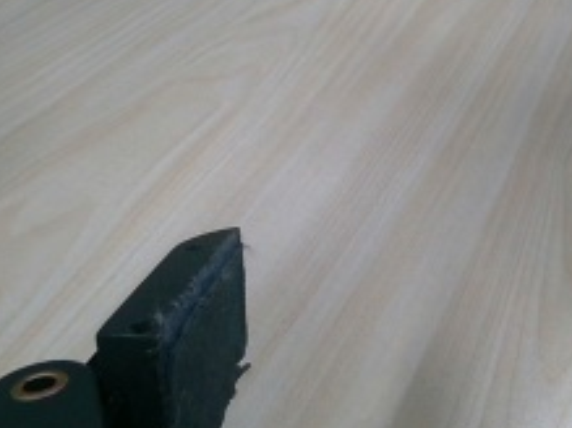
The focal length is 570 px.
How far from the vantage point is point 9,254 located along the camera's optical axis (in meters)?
0.206

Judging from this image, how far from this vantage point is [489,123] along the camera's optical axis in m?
0.246

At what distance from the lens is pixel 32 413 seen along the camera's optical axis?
66 mm

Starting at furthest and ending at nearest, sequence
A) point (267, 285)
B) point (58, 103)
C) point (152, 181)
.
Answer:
point (58, 103)
point (152, 181)
point (267, 285)

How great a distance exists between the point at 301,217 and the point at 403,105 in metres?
0.081

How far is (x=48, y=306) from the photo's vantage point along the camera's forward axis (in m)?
0.191

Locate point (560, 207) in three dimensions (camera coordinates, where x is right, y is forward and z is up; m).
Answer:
(0.109, 0.213, 0.003)

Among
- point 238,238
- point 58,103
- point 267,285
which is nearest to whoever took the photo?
point 238,238

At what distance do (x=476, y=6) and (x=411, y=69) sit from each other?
0.078 m

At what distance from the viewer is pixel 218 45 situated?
0.287 m

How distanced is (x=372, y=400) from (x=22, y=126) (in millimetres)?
180

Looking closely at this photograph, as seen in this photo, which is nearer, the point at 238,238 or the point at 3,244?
the point at 238,238

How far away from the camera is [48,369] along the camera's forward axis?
74mm

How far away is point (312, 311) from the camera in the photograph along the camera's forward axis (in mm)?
186

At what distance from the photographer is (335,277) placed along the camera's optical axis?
0.195 meters

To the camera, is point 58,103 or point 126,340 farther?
point 58,103

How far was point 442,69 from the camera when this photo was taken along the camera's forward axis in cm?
27.4

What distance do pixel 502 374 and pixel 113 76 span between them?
209 mm

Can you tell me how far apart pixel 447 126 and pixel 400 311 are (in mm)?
100

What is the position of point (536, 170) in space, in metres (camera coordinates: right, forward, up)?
(0.106, 0.227, 0.018)

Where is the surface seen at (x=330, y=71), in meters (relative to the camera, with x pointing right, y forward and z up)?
(0.022, 0.273, 0.068)

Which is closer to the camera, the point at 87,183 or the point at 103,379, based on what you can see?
the point at 103,379

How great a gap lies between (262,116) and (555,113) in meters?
0.135
